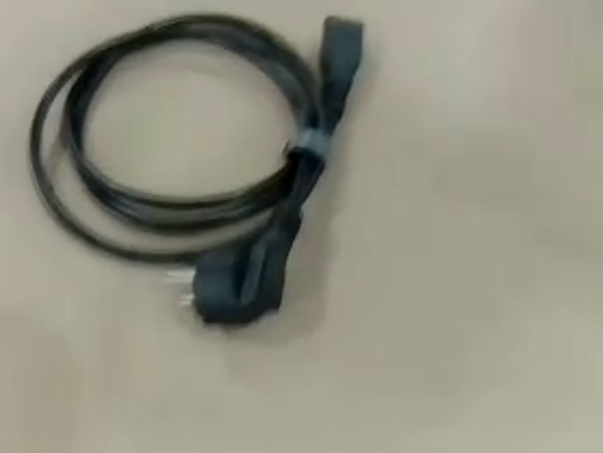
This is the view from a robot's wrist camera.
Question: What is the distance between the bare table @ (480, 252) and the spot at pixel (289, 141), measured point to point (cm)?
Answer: Around 11.5 centimeters

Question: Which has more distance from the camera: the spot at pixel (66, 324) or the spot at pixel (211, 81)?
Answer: The spot at pixel (211, 81)

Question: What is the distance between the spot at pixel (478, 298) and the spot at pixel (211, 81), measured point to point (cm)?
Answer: Around 19.1 centimeters

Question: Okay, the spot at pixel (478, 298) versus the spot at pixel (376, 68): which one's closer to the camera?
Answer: The spot at pixel (478, 298)

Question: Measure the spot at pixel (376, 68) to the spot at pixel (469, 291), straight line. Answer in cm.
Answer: Around 14.6 centimeters

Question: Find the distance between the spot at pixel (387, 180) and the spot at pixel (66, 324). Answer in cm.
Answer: Around 18.2 centimeters

